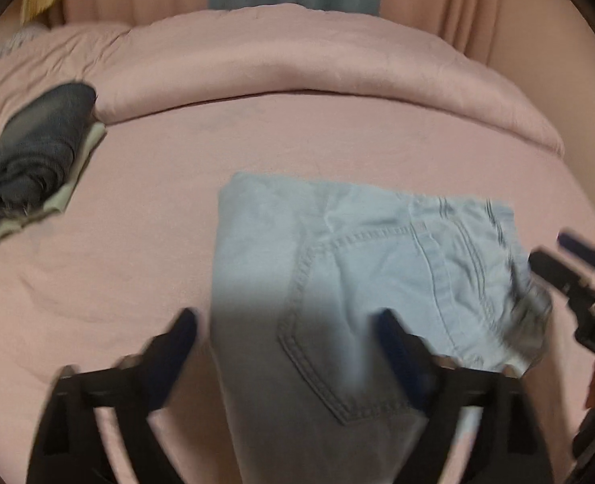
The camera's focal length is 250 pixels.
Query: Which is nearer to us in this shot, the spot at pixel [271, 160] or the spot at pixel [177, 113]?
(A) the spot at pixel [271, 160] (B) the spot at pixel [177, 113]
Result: (A)
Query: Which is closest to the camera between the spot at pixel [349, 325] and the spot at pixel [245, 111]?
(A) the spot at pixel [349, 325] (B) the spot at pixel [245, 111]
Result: (A)
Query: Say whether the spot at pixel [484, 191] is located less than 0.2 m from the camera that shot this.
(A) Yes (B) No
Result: (B)
